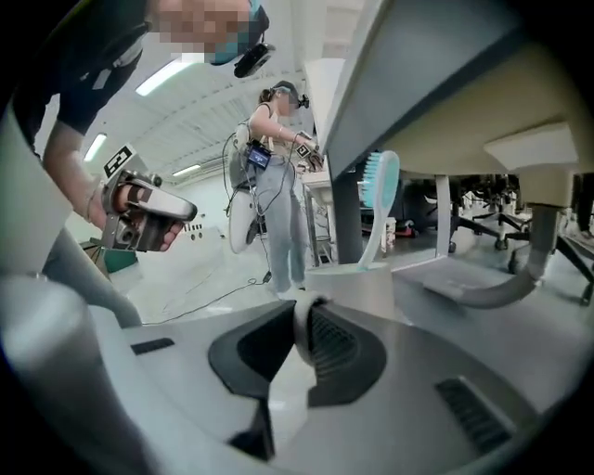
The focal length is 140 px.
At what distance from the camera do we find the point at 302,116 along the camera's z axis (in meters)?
2.643

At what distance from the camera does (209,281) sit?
135.2 centimetres

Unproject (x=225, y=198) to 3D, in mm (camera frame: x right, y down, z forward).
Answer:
(-2575, -1174, 4381)

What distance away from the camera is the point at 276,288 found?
0.930 meters

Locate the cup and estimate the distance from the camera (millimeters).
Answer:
[357, 277], 102 millimeters

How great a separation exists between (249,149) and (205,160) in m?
4.740

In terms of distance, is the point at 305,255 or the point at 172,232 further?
the point at 305,255

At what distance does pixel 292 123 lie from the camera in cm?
305.4

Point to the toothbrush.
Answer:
(379,191)

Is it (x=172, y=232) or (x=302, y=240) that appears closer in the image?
(x=172, y=232)

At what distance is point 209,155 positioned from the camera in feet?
11.933

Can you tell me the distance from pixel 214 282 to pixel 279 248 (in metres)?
1.053

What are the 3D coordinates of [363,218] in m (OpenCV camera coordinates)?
(0.619, -0.144, 1.293)

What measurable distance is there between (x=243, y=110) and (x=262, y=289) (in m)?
3.331

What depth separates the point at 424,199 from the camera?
2.888 feet

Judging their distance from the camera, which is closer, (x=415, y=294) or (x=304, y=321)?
(x=304, y=321)

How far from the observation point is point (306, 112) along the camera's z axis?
2440 millimetres

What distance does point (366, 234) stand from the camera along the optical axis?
1.224 metres

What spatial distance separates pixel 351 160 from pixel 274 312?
0.198 metres
